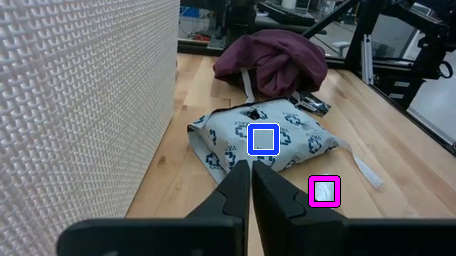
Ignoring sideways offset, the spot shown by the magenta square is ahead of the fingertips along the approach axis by 5.0in.
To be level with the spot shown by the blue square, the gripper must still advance 7.1in.
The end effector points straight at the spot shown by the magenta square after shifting 3.8in to the right and 3.9in down.
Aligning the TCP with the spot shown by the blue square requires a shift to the right.
